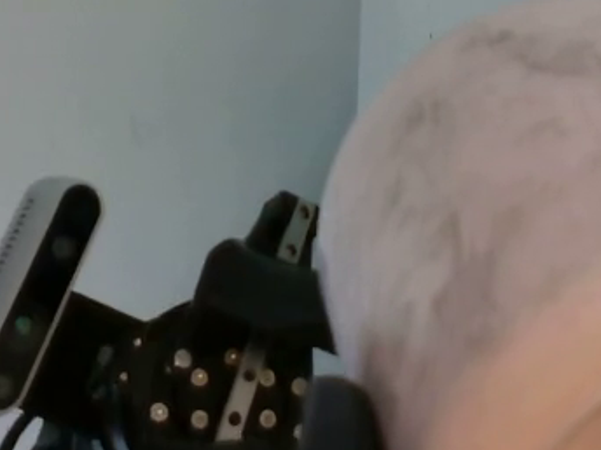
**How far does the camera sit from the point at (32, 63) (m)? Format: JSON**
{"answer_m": 1.365}

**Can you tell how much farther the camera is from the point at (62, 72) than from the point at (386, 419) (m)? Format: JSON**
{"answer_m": 1.268}

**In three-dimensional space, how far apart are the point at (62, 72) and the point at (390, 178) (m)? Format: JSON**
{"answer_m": 1.301}

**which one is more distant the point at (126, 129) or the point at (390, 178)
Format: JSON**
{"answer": "point at (126, 129)"}

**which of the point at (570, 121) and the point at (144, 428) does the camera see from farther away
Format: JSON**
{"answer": "point at (144, 428)"}

